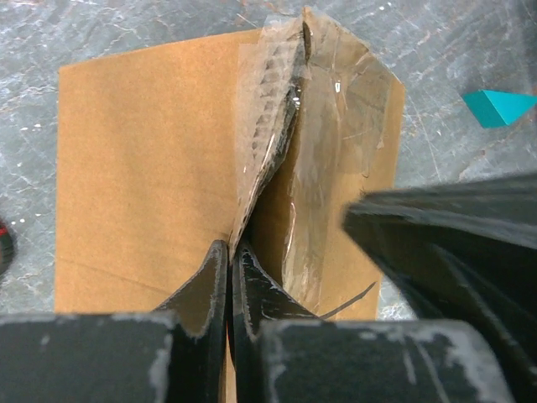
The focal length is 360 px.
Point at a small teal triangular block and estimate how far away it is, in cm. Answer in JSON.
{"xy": [497, 107], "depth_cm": 27.8}
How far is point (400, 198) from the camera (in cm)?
10.5
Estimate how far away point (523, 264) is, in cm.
7.1
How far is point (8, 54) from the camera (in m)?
0.280
